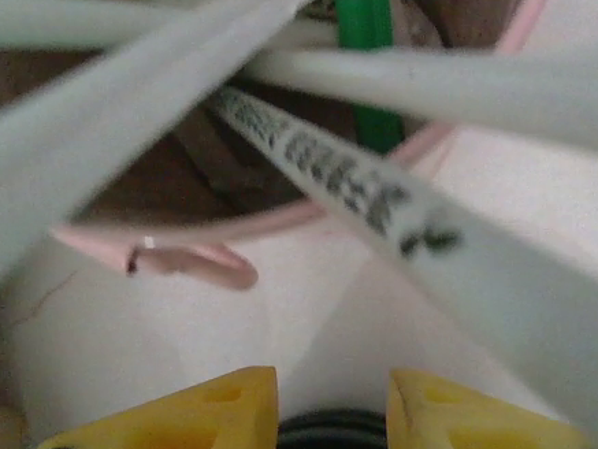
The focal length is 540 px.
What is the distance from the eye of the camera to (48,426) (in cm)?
19.4

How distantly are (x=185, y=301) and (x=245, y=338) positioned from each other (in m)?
0.024

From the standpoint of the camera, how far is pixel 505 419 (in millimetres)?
72

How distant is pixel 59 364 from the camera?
0.194 m

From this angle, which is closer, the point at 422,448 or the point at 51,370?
the point at 422,448

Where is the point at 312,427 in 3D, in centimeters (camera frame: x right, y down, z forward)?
(0.4, 5.2, 14.0)

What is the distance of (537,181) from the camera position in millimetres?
165

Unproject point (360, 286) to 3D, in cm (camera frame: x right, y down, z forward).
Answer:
(2.0, 2.0, 17.5)

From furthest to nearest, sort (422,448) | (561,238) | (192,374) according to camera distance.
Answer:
1. (192,374)
2. (561,238)
3. (422,448)

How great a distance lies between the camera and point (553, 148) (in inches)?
6.48

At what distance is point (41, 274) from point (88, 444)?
14.4cm

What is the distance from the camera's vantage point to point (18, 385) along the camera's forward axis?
19.7 cm

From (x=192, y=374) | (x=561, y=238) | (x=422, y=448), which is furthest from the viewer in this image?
(x=192, y=374)

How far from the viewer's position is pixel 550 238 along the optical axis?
164mm

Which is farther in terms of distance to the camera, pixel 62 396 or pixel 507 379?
pixel 62 396

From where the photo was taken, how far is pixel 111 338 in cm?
19.1

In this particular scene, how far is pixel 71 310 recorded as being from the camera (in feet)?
0.635

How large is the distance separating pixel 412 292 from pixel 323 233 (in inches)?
1.35

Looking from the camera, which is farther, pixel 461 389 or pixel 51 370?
pixel 51 370

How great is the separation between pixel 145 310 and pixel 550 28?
164 mm

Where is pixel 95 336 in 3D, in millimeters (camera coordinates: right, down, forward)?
(-71, 39, 192)
